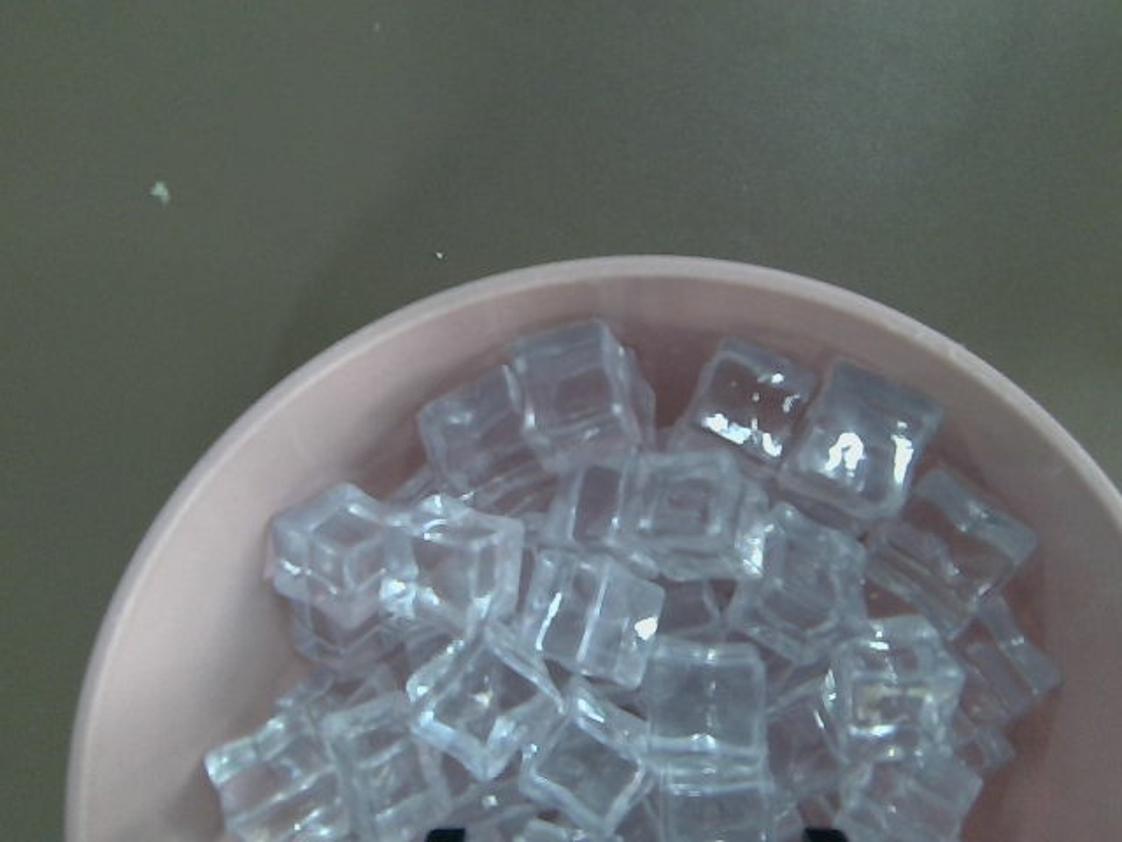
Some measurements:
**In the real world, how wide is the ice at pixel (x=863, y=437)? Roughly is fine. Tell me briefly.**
Something like 2 cm.

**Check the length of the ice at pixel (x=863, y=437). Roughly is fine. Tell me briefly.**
3 cm, roughly.

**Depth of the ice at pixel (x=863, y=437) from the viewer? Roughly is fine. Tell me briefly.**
It's 16 cm away.

